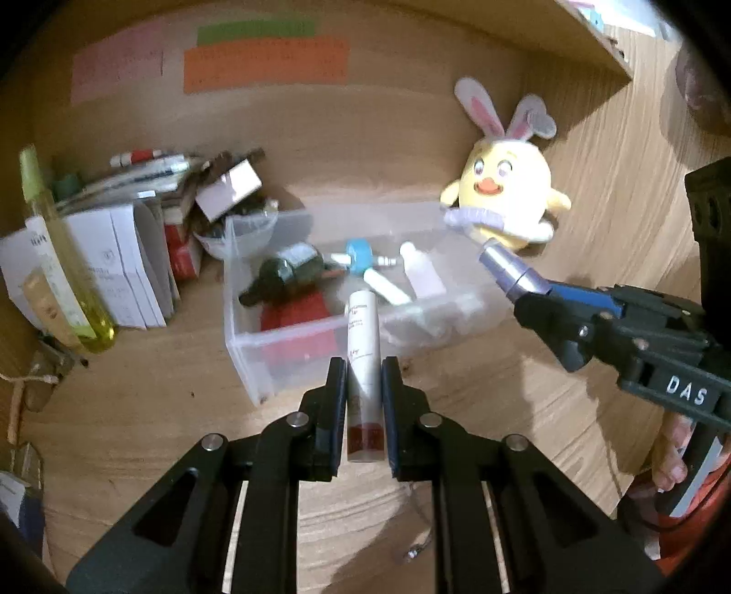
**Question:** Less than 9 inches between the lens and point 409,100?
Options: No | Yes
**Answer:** No

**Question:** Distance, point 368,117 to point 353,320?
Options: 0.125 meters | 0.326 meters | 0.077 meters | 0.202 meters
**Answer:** 0.326 meters

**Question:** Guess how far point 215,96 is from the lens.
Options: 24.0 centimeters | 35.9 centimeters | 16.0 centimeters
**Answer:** 24.0 centimeters

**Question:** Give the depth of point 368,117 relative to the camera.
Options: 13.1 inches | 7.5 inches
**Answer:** 13.1 inches

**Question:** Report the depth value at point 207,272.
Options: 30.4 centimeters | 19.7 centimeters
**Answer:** 30.4 centimeters

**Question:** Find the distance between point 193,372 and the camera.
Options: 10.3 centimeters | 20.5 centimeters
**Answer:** 20.5 centimeters

